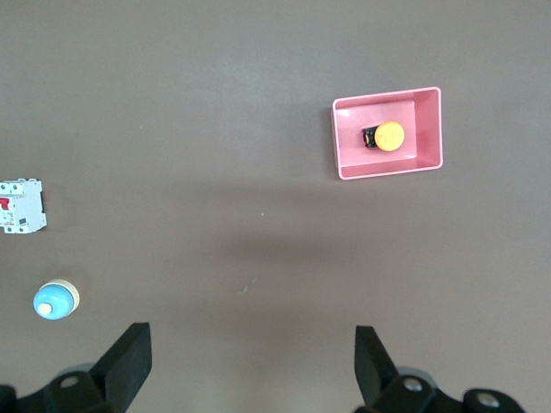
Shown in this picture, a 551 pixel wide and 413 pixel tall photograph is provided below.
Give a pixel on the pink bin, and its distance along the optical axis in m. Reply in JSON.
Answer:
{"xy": [385, 171], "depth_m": 0.491}

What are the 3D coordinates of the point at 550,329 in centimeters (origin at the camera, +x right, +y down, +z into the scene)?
(48.3, 21.6, 60.0)

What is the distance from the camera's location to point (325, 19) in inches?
19.66

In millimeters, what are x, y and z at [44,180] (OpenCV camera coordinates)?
(-364, -40, 547)

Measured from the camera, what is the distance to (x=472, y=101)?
522mm

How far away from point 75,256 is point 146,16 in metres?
0.391

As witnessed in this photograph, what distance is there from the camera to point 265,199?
554 millimetres

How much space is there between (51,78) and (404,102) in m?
0.529

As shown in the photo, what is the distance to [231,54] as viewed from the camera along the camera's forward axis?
0.510 meters

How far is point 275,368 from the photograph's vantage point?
2.017 ft

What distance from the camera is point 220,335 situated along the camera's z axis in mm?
601

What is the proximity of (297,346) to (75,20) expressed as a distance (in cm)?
61.8

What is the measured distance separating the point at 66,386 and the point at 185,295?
50.1cm

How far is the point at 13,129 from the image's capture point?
1.742 ft

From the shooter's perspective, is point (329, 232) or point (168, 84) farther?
point (329, 232)

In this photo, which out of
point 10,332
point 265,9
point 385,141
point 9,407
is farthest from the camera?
point 10,332

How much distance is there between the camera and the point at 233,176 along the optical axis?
1.791 ft

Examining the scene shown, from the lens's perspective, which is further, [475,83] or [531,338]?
[531,338]
